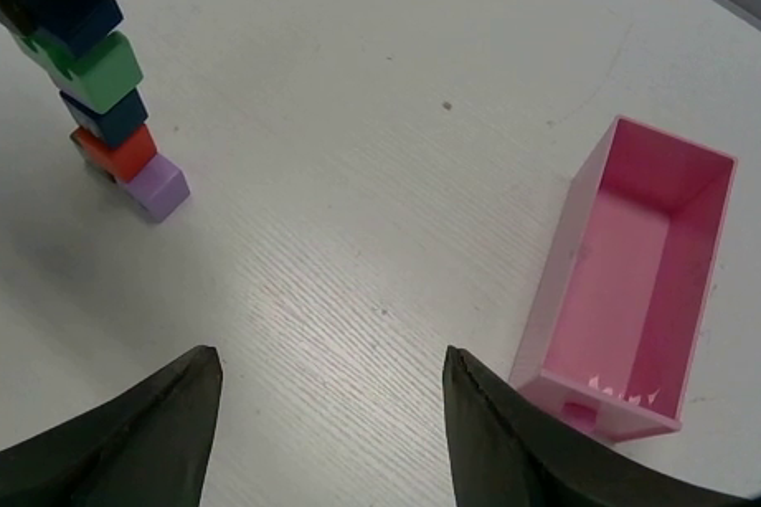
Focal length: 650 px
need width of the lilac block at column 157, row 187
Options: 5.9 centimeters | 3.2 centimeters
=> 3.2 centimeters
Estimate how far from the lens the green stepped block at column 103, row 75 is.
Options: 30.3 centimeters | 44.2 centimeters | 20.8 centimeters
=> 30.3 centimeters
